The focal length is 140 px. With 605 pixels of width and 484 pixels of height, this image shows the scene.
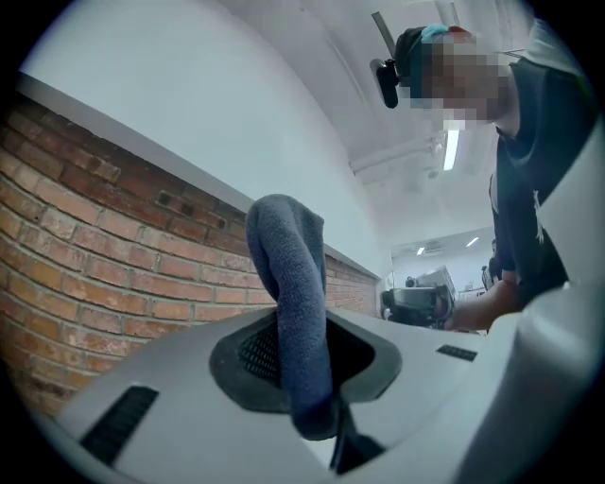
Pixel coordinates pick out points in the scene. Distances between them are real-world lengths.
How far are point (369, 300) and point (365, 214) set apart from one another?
132.3 cm

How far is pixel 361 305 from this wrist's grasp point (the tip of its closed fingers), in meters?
1.874

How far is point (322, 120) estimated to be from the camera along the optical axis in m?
1.268

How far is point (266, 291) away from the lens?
556 millimetres

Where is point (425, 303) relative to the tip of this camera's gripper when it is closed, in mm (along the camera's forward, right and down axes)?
(49, 172, 40)

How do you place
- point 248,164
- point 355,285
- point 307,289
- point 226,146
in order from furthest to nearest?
point 355,285 > point 248,164 > point 226,146 > point 307,289

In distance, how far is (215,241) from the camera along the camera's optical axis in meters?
0.424

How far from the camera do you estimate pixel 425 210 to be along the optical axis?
2.429 meters

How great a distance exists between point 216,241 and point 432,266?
15.859 ft

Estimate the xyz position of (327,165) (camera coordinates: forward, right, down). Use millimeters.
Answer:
(1016, 199, -565)

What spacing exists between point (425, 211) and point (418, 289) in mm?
3400

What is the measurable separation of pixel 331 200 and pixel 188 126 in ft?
2.770

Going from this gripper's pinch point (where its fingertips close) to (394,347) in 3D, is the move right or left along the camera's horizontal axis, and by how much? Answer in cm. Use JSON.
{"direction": "right", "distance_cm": 3.5}

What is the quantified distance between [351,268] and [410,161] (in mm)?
1977

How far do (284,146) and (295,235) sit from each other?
0.653 meters

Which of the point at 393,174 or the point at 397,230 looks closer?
the point at 393,174

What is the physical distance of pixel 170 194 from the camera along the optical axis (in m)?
0.320

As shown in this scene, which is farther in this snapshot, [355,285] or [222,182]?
[355,285]

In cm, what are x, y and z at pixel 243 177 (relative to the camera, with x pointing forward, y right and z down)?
(38.3, -17.0, -18.3)

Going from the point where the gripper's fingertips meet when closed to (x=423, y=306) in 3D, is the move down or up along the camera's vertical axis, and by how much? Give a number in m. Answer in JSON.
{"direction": "down", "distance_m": 0.043}

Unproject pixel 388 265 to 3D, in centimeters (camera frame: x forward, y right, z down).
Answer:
(283.3, 189.4, 56.6)

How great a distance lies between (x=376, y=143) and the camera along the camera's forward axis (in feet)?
5.662

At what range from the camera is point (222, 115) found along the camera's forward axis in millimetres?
329

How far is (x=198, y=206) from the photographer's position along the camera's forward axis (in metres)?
0.388

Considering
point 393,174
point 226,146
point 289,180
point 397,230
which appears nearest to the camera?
point 226,146

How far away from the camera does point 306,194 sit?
2.211 ft

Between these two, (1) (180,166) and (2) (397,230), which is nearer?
(1) (180,166)
